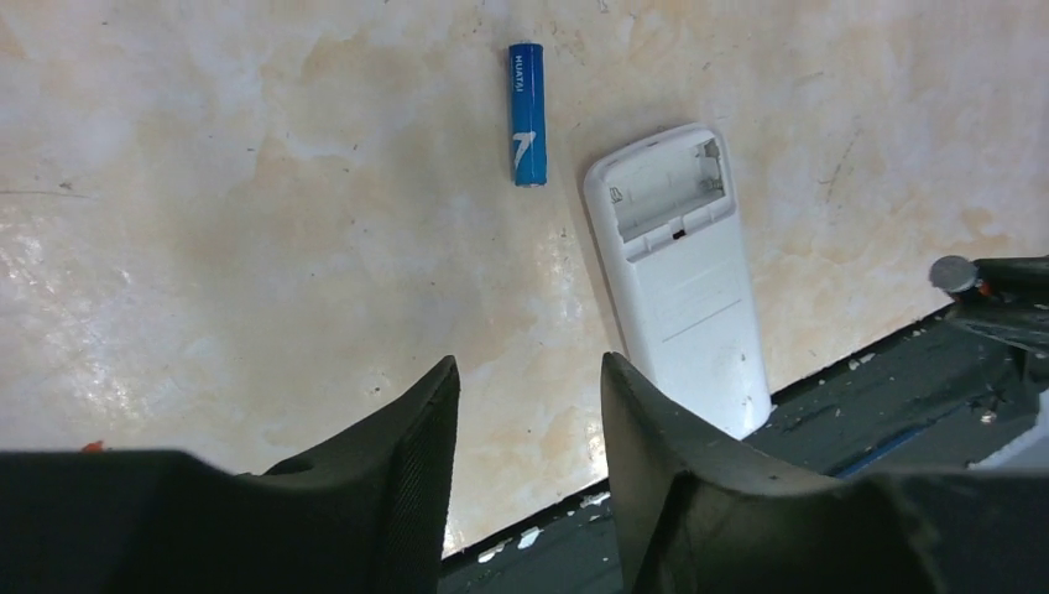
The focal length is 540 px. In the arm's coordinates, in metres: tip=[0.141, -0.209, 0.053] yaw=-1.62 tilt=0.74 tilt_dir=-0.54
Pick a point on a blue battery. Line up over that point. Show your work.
Blue battery: pixel (526, 52)
Spot straight below the gripper: (485, 326)
Error right in the picture ≈ 0.011 m
Error up in the picture ≈ 0.088 m
Picture right, in the arm's axes = (cos(yaw), sin(yaw)) = (cos(-1.62), sin(-1.62)) = (-0.049, -0.999)
Picture up, in the arm's axes = (-sin(yaw), cos(yaw)) = (0.999, -0.049)
Move = error right × picture right + error up × picture up = 0.011 × (-0.049, -0.999) + 0.088 × (0.999, -0.049) = (0.087, -0.015) m
Goal = tip + move = (0.141, -0.209) + (0.087, -0.015) = (0.228, -0.224) m
Length of the move = √(0.087² + (-0.015)²) = 0.088 m
Already lined up (within 0.02 m)? 0.088 ≥ 0.02, so no
